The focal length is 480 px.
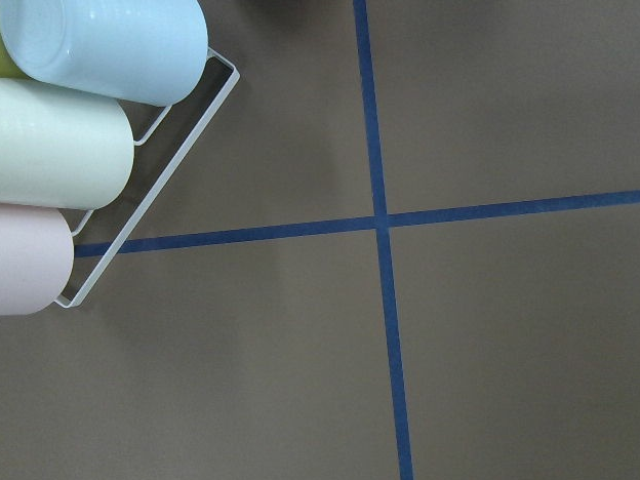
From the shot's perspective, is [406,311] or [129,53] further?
[406,311]

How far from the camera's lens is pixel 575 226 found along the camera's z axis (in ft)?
1.171

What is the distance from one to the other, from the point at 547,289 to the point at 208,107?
291 mm

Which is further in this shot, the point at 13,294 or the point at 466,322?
the point at 466,322

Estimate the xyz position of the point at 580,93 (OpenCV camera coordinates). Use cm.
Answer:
(19.6, -11.0, 35.8)

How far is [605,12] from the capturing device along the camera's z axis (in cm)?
35.8

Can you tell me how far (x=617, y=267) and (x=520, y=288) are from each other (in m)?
0.074

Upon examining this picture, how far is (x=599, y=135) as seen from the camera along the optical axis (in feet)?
1.172

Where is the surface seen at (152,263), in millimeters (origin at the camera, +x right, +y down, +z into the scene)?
(-131, 18, 373)

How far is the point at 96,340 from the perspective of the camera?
37.4cm

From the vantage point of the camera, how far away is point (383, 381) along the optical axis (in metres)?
0.363

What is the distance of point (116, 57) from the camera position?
0.242 meters

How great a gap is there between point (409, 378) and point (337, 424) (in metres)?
0.065

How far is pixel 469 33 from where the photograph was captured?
0.363 meters

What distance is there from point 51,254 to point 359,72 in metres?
0.248

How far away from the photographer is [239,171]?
37.0cm

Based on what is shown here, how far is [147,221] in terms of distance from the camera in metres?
0.373

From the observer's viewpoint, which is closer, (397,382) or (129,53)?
(129,53)

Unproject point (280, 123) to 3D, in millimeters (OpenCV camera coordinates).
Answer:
(-31, -90, 369)

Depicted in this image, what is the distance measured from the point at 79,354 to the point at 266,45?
0.282 m

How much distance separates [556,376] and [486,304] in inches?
2.94
